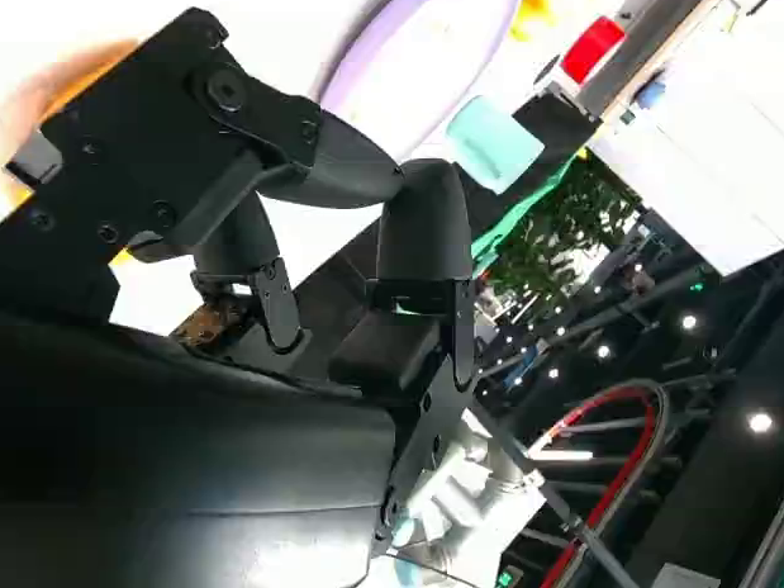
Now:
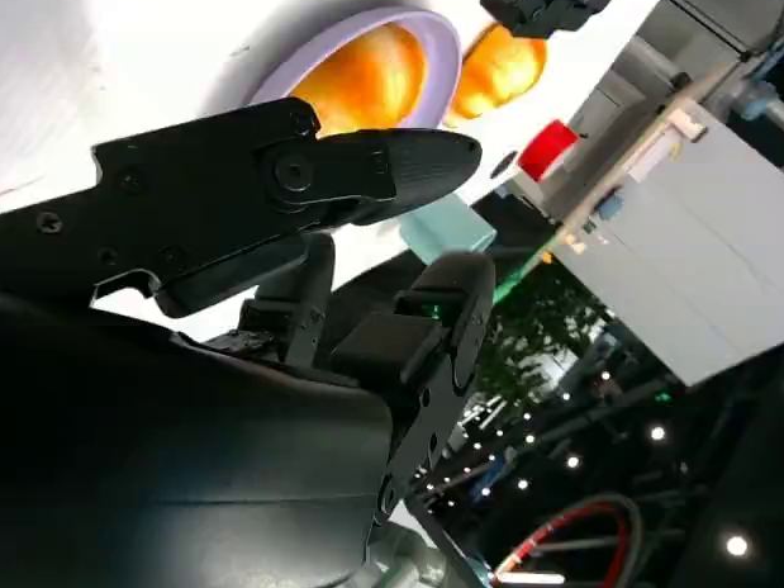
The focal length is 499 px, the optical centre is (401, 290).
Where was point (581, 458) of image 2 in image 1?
[612, 346]
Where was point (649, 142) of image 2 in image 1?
[699, 19]
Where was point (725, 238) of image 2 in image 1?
[775, 122]
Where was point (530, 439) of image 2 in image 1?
[560, 331]
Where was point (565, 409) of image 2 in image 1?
[596, 303]
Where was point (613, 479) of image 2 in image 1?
[642, 366]
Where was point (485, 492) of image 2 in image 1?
[518, 381]
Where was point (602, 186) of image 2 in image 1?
[643, 73]
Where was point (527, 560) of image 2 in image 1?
[557, 440]
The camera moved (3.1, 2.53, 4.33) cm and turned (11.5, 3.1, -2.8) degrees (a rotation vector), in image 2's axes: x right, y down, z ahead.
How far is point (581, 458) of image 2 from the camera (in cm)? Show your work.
In image 1: (612, 346)
Lens distortion: small
With the camera's turn undone = (612, 346) rotated by (-11.5, -3.1, 2.8) degrees = (584, 459)
Disparity in x = 584 - 581 = 3 px, too small to triangulate
Depth ≈ 409.4 cm
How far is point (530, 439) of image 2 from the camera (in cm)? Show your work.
In image 1: (560, 331)
Lens distortion: small
With the camera's turn undone = (560, 331) rotated by (-11.5, -3.1, 2.8) degrees = (532, 441)
Disparity in x = 532 - 530 = 2 px, too small to triangulate
Depth ≈ 425.7 cm
